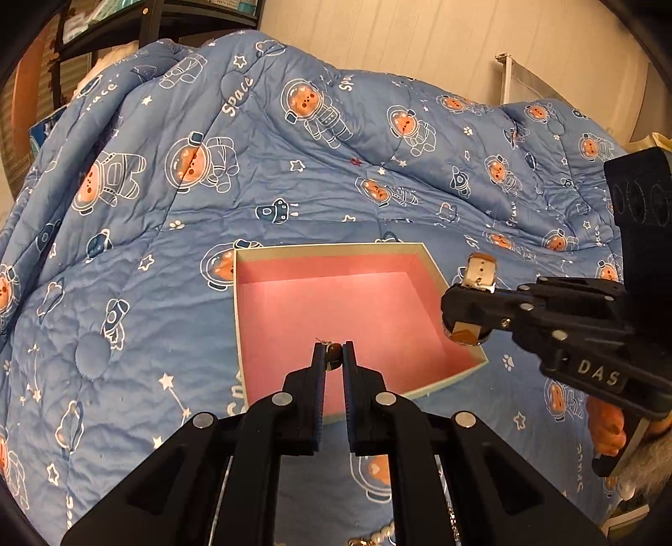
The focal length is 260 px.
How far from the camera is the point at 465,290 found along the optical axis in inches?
5.00

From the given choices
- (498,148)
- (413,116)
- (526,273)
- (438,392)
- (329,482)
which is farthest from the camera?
(498,148)

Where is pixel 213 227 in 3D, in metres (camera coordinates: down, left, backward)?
(-0.070, 0.152, -0.292)

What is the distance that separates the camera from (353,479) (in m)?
0.153

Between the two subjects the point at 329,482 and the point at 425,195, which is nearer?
the point at 329,482

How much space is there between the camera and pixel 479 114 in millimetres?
434

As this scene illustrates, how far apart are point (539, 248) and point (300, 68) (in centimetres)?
57.9

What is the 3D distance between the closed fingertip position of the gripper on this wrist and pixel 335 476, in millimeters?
111

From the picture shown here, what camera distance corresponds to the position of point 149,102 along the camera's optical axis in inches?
7.45

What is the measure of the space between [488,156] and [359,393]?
590 mm

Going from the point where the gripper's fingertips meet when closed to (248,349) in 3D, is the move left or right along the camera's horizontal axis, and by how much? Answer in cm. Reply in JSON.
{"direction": "left", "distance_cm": 7.4}

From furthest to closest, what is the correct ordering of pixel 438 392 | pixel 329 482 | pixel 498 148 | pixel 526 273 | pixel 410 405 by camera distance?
pixel 498 148, pixel 526 273, pixel 438 392, pixel 329 482, pixel 410 405

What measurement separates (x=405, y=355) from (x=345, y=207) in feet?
0.756

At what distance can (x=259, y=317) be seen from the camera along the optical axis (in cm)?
22.9

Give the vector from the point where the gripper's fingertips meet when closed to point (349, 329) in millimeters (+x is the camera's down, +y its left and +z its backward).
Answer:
(9, -13, -112)

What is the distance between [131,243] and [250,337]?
0.675 ft

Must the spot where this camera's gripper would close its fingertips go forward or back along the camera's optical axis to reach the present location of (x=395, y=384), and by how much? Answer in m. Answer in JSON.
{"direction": "forward", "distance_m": 0.084}

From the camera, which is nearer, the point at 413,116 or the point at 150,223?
the point at 150,223

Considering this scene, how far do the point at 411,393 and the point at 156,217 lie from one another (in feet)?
1.117

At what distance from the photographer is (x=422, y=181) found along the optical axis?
1.461 feet

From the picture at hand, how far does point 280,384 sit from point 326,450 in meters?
0.065

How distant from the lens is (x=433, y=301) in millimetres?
262

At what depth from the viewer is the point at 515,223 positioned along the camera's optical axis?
17.76 inches

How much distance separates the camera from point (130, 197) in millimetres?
228

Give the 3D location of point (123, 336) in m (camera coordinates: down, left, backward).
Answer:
(0.050, 0.198, -0.176)

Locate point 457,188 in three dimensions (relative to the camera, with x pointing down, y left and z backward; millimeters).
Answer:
(-183, -236, -436)
